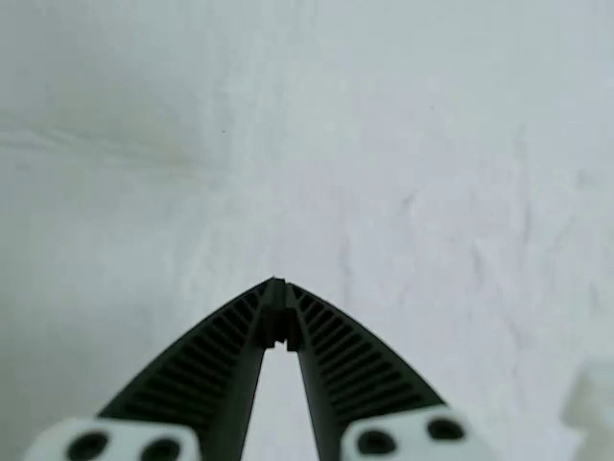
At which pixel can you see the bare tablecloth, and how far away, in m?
[384,144], 0.187 m

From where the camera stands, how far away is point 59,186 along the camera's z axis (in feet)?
0.618

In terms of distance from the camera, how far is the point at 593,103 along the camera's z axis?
0.185m

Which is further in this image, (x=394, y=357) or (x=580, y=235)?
(x=580, y=235)

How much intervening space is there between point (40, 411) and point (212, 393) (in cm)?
15.8

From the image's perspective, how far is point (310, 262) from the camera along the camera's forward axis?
192 millimetres

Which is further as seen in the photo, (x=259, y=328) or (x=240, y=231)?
(x=240, y=231)

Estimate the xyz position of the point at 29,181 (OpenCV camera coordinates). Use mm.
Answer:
(-120, -21, 188)

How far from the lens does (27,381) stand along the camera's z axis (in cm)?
19.7

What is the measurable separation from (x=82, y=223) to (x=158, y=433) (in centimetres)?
14.2

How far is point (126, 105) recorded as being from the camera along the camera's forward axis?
0.185m

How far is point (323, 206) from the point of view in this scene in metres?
0.189

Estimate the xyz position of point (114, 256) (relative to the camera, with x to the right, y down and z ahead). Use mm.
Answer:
(-84, 12, 191)

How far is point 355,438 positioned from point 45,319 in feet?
0.568

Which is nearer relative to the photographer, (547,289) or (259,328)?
(259,328)

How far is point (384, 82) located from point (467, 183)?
2.23 inches

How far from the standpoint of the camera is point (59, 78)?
7.24 inches

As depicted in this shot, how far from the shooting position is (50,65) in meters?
0.183
